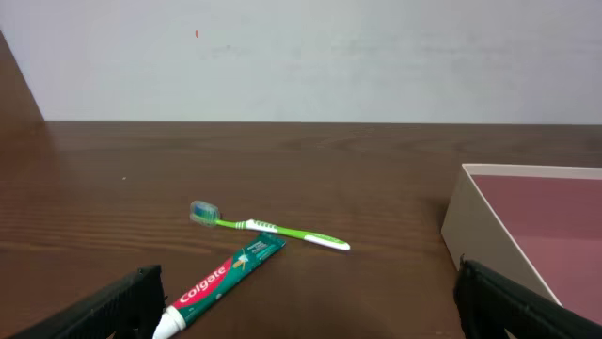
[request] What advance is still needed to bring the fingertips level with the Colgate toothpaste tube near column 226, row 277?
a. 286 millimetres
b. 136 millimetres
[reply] b.
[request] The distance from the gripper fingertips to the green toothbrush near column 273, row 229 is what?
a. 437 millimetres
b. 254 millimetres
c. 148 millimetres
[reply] b.
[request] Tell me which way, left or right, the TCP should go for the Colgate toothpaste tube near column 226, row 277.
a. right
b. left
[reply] b.
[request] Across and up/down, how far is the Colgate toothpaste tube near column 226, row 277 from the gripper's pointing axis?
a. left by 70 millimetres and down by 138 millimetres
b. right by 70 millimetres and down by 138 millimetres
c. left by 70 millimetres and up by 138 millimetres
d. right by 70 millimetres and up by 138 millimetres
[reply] a.
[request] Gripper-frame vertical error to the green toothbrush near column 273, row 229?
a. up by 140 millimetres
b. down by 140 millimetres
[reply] b.
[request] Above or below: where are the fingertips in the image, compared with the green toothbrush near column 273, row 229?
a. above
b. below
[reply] b.
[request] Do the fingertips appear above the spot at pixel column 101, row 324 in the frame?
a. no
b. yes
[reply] b.
